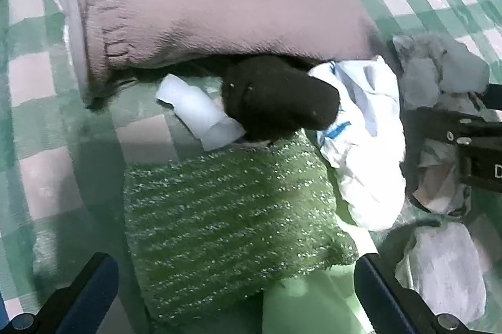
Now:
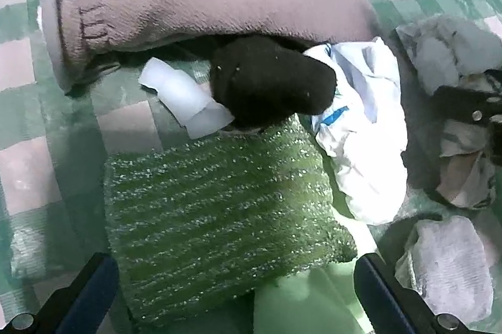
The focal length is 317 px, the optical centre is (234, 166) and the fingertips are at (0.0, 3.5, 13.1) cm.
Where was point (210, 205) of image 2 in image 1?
[223, 212]
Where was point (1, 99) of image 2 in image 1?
[23, 110]
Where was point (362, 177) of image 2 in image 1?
[363, 186]
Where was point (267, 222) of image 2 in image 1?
[276, 227]
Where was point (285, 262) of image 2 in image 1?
[292, 265]
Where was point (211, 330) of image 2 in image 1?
[223, 329]
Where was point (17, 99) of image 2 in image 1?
[39, 110]
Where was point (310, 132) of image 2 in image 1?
[315, 145]
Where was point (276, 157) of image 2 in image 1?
[284, 168]
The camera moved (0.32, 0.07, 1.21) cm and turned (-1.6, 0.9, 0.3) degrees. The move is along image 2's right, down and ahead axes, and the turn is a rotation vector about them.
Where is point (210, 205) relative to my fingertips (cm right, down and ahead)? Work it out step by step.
Match in image 1: (223, 212)
Lens distortion: small
Without the rotation = (223, 212) rotated by (1.6, -0.9, -0.3) degrees = (218, 203)
Disparity in x = 218 - 210 = 8 px, too small to triangulate
Depth by eye ≈ 13.6 cm
Right of the camera = (x - centre x) × depth / focal length = (210 - 234) × 13.6 / 317 = -1.0 cm
Down from the camera = (y - centre y) × depth / focal length = (205 - 166) × 13.6 / 317 = 1.7 cm
Offset = (right, down, depth) - fingertips = (-1.0, 1.7, 13.6) - (0.0, 3.5, 13.1) = (-1.0, -1.8, 0.5) cm
Is that point where the fingertips would close? maybe
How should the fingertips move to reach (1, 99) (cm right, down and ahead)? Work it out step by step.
Match in image 1: (23, 110)
Lens distortion: too large to triangulate
Depth by eye ≈ 13.8 cm
Right of the camera ≈ -12.9 cm
Down from the camera ≈ -3.8 cm
Offset = (right, down, depth) - fingertips = (-12.9, -3.8, 13.8) - (0.0, 3.5, 13.1) = (-12.9, -7.3, 0.7) cm
Is that point where the fingertips would close? no
